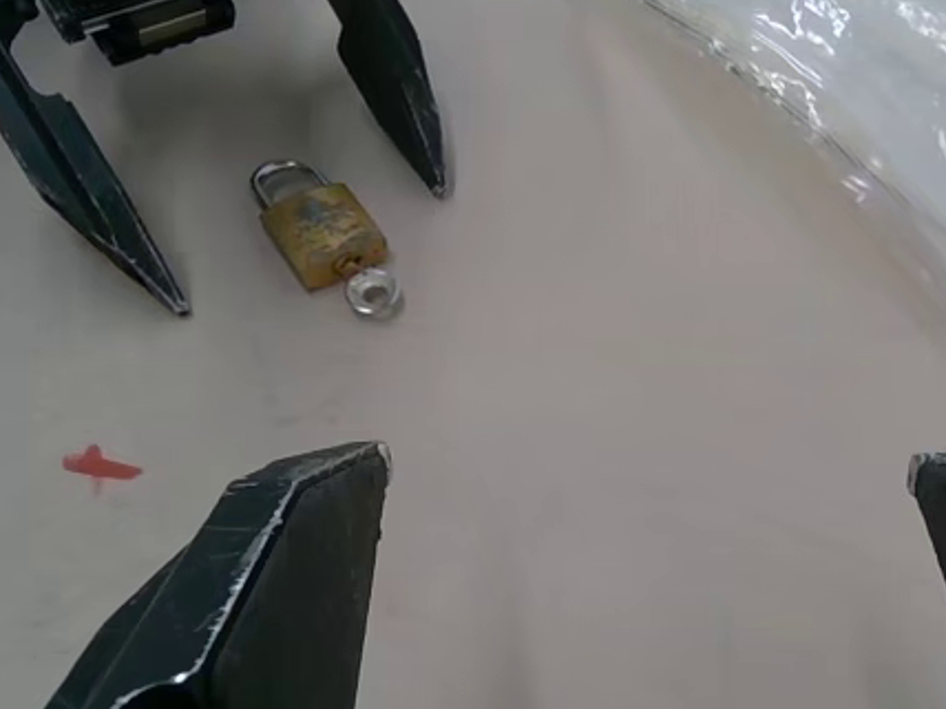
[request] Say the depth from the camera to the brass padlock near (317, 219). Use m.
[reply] The depth is 0.217 metres.
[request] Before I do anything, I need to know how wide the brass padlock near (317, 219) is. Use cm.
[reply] 2.3 centimetres
